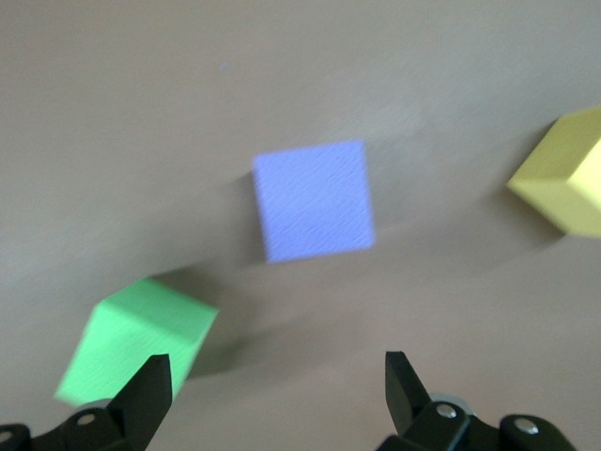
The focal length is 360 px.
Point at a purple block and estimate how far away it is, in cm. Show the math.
Pixel: (312, 188)
Opposite edges: (306, 148), (321, 255)
Size in pixels = √((321 − 306)² + (255 − 148)²) = 108 px
Physical size ≈ 6.1 cm
Depth = focal length × physical size / size in pixels = 360 × 6.1 / 108 = 20.3 cm
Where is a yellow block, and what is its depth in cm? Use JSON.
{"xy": [558, 180], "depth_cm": 21.7}
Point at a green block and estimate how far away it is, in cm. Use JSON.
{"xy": [146, 319], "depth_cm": 21.0}
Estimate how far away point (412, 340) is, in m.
0.273
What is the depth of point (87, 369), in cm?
20.6
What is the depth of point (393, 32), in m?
0.254
